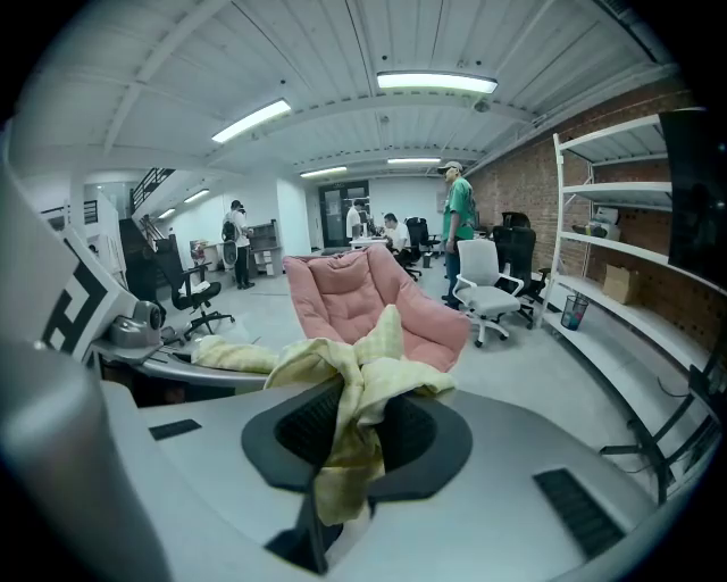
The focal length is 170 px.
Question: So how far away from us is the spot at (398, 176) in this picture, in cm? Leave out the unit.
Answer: 456.3

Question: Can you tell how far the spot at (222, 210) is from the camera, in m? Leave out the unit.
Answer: 3.721

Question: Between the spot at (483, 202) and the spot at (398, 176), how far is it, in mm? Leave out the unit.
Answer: 2522

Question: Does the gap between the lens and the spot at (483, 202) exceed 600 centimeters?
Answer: no

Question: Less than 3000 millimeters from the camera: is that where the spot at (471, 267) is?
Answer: yes

